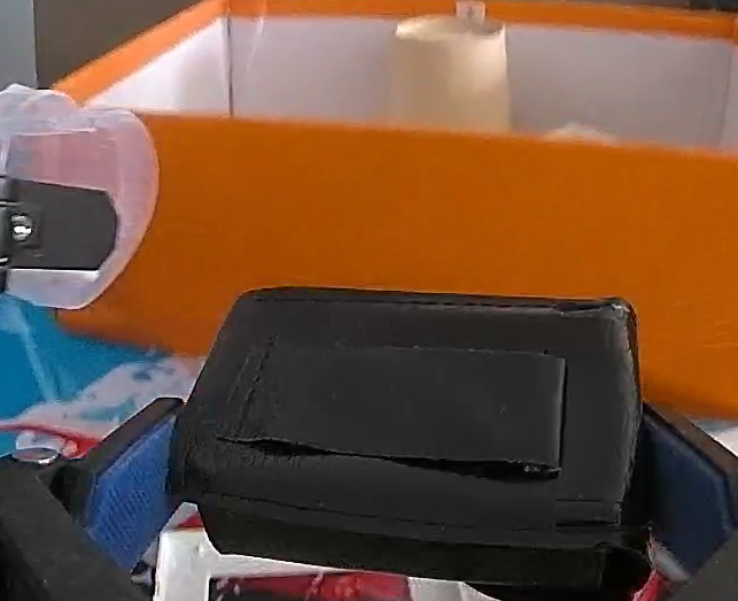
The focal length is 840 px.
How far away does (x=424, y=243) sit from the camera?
0.276 metres

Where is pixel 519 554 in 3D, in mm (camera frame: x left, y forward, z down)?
(-21, 117, 36)

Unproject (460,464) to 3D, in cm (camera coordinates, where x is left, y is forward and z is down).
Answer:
(-1.3, 12.1, 2.4)

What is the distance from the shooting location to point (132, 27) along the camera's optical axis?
0.663 metres

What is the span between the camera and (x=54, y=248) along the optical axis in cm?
15.8

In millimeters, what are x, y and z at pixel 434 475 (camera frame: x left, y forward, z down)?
(-9, 120, 25)

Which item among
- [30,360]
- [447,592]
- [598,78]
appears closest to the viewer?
[447,592]

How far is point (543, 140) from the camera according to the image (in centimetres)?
25.0

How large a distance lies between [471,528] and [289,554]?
0.029m

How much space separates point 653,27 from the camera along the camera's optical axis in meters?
0.403

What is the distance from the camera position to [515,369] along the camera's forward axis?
130 mm

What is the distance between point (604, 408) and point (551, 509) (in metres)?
0.018

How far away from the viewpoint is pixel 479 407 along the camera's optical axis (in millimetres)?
126

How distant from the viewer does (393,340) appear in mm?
136

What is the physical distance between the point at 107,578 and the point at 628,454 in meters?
0.076

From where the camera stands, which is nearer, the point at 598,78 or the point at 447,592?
the point at 447,592

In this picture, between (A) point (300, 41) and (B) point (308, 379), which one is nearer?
(B) point (308, 379)

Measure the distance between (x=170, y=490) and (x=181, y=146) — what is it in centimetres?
18.3

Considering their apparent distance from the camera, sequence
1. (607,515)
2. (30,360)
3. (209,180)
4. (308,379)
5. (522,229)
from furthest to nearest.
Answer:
1. (30,360)
2. (209,180)
3. (522,229)
4. (308,379)
5. (607,515)

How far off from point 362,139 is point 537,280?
7.2cm

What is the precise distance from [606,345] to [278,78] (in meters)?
0.374

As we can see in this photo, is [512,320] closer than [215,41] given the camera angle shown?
Yes

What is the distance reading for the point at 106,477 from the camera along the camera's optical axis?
4.17 inches
